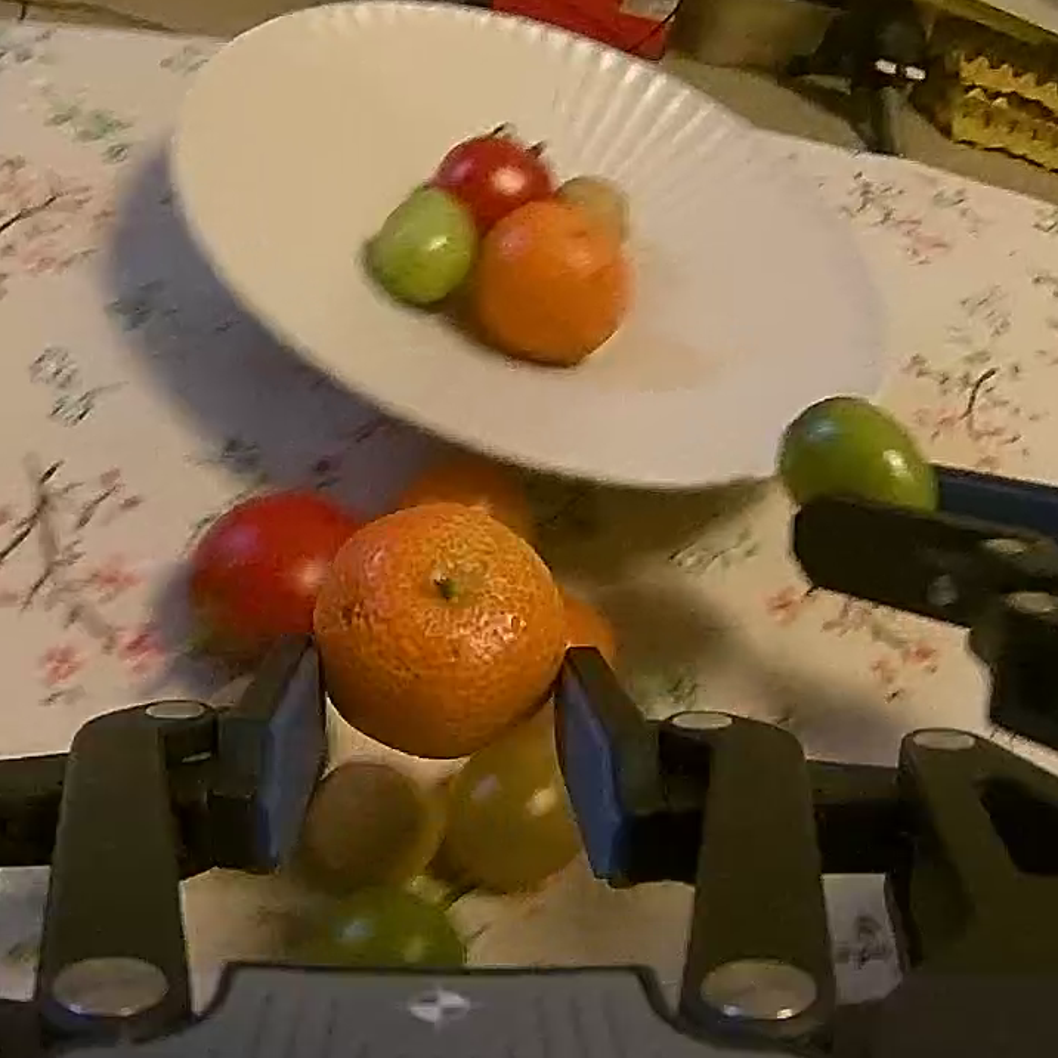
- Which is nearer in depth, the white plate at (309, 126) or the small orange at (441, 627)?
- The small orange
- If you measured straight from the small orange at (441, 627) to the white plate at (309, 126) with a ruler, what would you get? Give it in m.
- Approx. 0.211 meters
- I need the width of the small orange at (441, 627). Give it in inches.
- Approx. 1.3 inches
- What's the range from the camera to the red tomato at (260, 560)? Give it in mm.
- Approx. 206 millimeters
